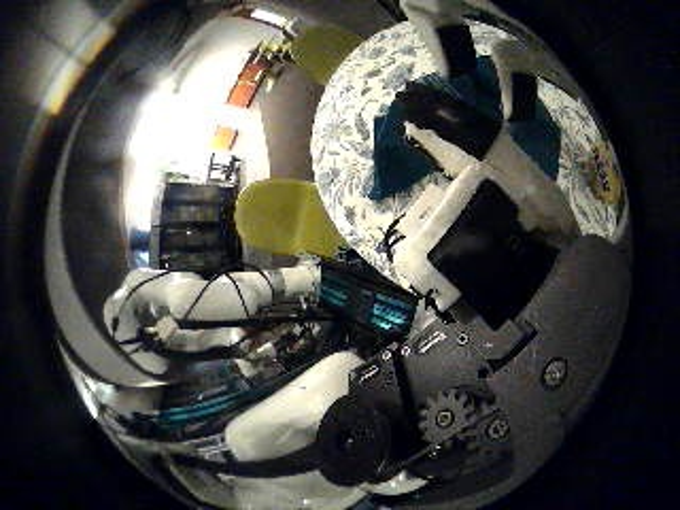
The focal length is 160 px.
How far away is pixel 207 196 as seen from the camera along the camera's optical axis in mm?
2677

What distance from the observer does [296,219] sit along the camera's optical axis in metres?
0.995

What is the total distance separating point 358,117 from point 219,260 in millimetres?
3537

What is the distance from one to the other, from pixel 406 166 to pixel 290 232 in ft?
2.856

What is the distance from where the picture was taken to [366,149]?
0.344 m

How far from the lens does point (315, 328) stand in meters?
0.592

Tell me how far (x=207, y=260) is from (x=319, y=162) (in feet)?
11.104

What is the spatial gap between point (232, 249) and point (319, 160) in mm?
3394

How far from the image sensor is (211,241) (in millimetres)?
2717

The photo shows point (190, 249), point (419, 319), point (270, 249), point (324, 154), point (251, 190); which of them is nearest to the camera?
point (419, 319)

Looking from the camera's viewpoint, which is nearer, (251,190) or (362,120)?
(362,120)

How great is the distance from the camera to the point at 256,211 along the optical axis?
2.758 feet

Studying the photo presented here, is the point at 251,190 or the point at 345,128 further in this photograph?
the point at 251,190

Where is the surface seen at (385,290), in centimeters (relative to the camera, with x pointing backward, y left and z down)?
(-40.6, -12.1, 10.1)

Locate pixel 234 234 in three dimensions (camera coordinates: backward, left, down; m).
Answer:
(-3.087, 2.219, -0.351)

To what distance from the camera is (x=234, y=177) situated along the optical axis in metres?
3.445

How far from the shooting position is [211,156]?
120.50 inches

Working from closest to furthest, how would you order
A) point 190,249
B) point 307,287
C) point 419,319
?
point 419,319 → point 307,287 → point 190,249

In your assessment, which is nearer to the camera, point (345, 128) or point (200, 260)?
point (345, 128)

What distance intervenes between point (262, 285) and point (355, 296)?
0.270 meters

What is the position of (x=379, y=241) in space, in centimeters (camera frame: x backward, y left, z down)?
(-34.0, -8.5, -2.1)

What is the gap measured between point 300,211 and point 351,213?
0.683 m

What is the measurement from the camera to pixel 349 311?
0.499 metres
